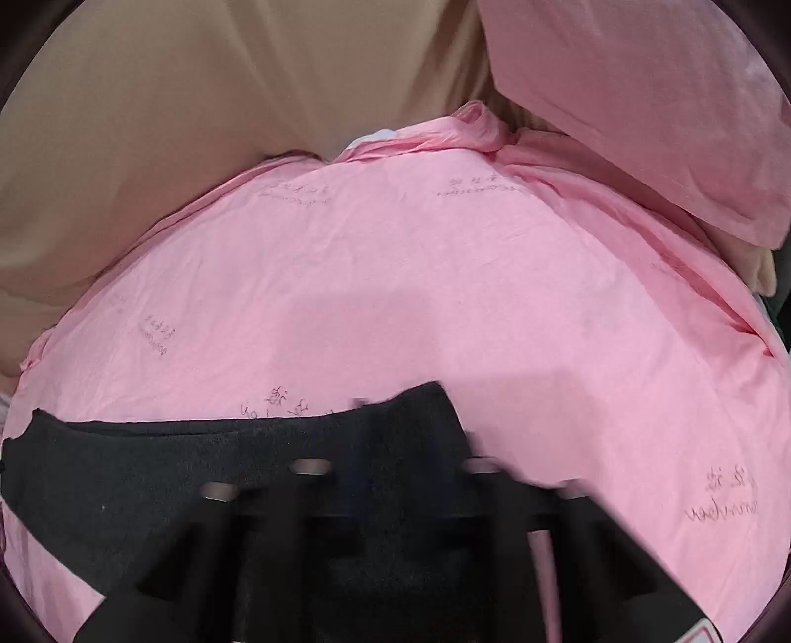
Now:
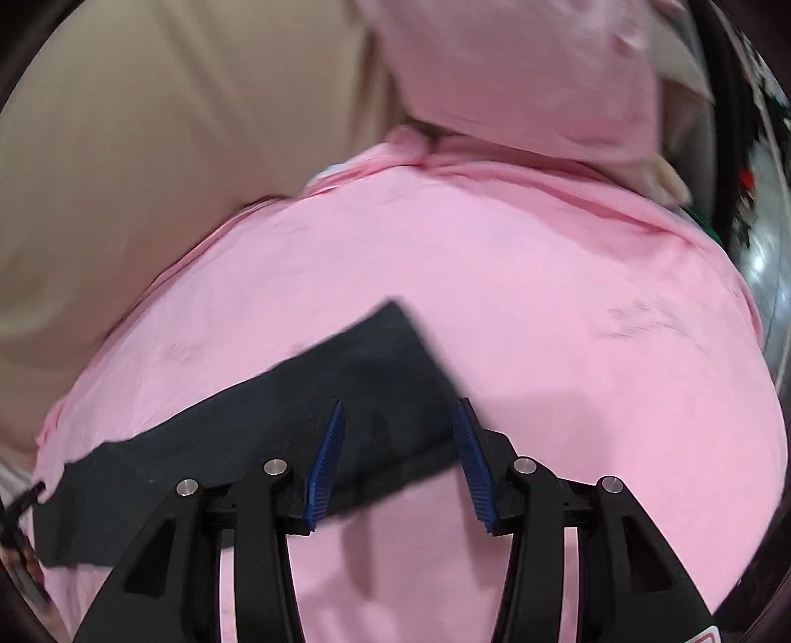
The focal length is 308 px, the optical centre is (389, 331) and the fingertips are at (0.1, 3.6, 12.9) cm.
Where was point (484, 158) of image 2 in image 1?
[577, 170]
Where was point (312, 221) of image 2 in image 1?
[343, 195]
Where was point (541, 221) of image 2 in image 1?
[628, 274]
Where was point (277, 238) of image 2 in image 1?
[296, 206]
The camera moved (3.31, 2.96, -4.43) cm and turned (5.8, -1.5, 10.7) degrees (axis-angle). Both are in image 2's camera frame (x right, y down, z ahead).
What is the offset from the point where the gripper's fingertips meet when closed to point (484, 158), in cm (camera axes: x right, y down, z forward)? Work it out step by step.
Match in image 1: (577, 170)
Lens distortion: too large to triangulate
Depth ≈ 25.5 cm
Right of the camera ≈ 9.3 cm
Down from the camera ≈ -16.9 cm
From the fingertips = (right, down, depth) − fingertips = (9.3, -16.9, 25.5) − (0.1, 3.6, 12.9) = (9.2, -20.5, 12.6) cm
Between the fingers? no
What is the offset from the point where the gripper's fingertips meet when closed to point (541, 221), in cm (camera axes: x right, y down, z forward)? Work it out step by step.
Match in image 1: (628, 274)
Lens distortion: too large to triangulate
Depth ≈ 17.9 cm
Right of the camera ≈ 10.2 cm
Down from the camera ≈ -7.4 cm
From the fingertips = (right, down, depth) − fingertips = (10.2, -7.4, 17.9) − (0.1, 3.6, 12.9) = (10.1, -11.0, 5.0) cm
Between the fingers? no
